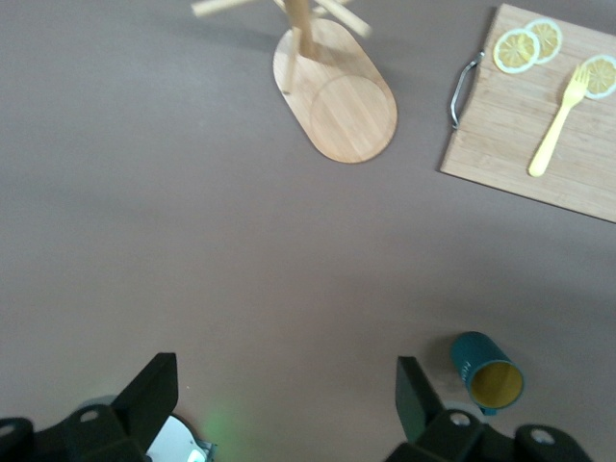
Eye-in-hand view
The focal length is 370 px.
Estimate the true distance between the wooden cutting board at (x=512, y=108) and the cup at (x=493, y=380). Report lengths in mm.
419 mm
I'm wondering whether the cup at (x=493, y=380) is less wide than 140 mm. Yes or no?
Yes
